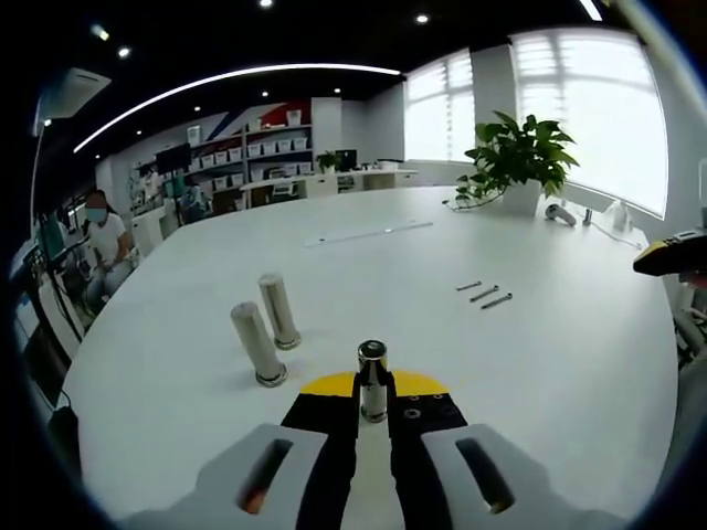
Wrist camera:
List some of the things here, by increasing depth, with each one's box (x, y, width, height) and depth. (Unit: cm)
1. green potted plant: [456, 112, 123, 103], 58.5 cm
2. white desk: [241, 169, 177, 39], 287.4 cm
3. green potted plant: [316, 151, 24, 22], 323.0 cm
4. white storage bin: [201, 153, 13, 15], 382.8 cm
5. white storage bin: [228, 147, 14, 15], 405.9 cm
6. white storage bin: [262, 141, 14, 15], 437.4 cm
7. white storage bin: [287, 109, 15, 18], 440.0 cm
8. white storage bin: [277, 139, 15, 13], 450.5 cm
9. white storage bin: [297, 162, 17, 12], 485.7 cm

